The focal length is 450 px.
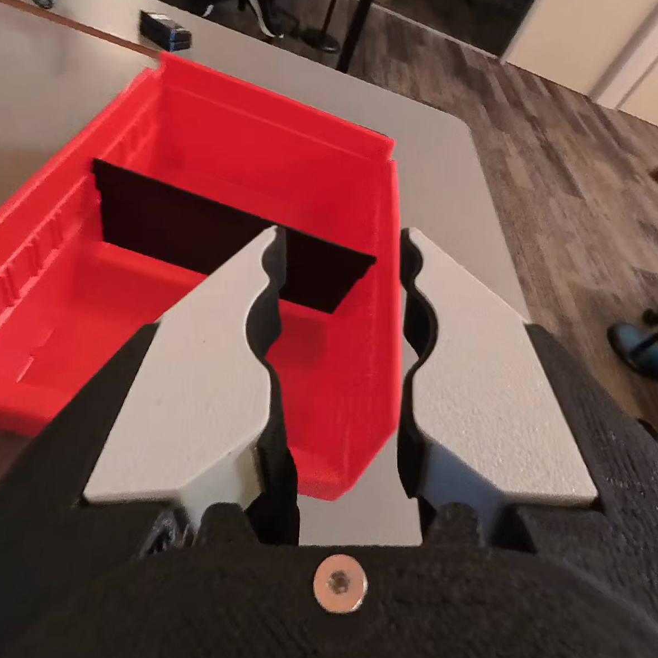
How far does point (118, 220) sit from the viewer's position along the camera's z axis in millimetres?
316

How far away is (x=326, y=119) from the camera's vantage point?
0.38m

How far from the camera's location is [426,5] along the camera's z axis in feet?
10.91

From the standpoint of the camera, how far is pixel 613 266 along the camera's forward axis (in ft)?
6.80

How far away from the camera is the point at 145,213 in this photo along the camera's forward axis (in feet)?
1.01

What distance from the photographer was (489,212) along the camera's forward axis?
575mm

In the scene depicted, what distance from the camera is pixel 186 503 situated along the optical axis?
68 mm

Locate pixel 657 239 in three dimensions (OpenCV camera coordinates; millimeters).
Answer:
(1855, -526, 2419)

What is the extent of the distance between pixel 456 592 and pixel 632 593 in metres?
0.02

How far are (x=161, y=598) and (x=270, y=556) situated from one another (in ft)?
0.04

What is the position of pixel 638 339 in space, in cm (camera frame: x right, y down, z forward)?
(121.8, 2.4, 173.8)

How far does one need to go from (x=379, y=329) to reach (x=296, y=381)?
0.09 metres

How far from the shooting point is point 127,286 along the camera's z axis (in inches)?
13.20

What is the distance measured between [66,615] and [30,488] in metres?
0.02

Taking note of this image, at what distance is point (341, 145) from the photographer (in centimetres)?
39.7

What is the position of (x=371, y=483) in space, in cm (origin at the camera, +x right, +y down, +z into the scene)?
(3.0, 9.9, 31.6)
